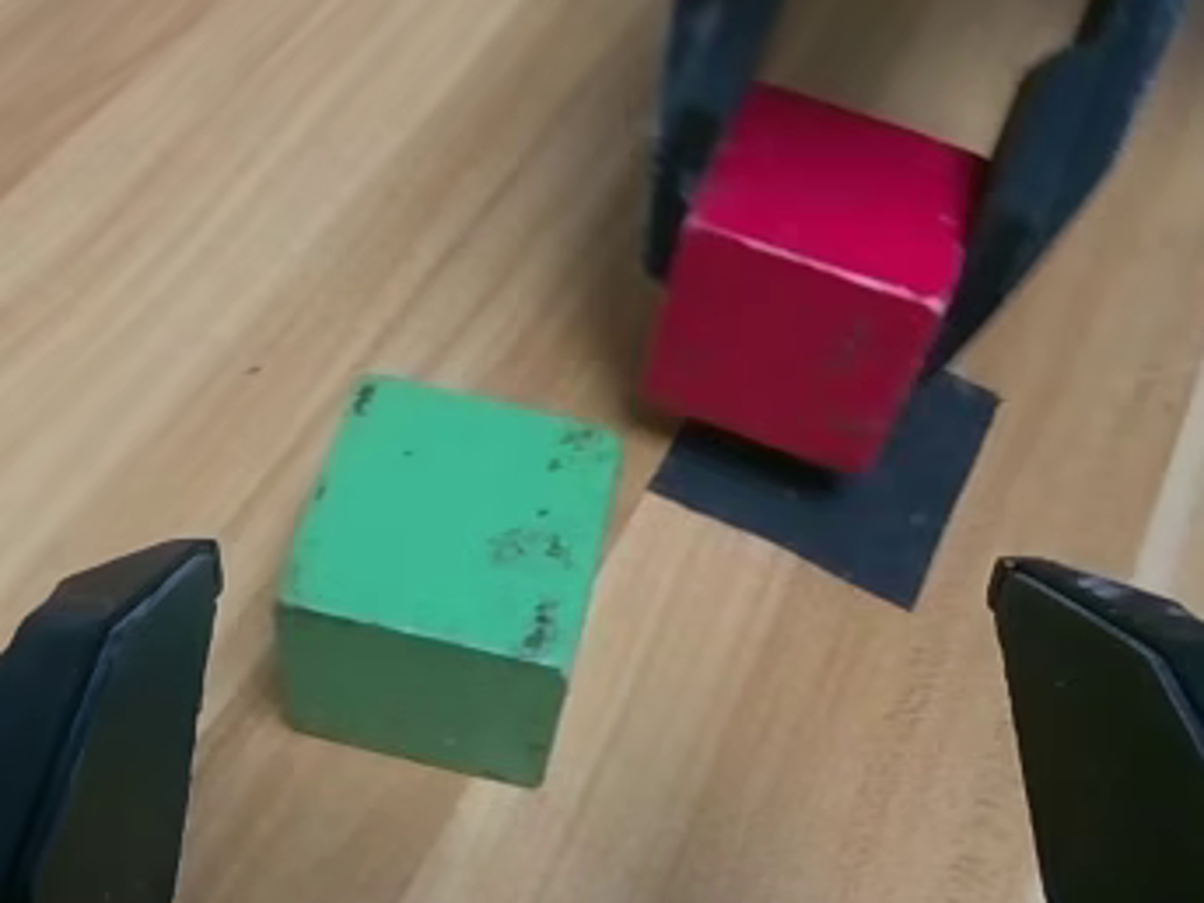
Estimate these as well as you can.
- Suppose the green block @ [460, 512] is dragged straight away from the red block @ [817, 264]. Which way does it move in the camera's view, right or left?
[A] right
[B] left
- [B]
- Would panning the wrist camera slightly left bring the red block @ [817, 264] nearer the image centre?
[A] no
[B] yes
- [A]
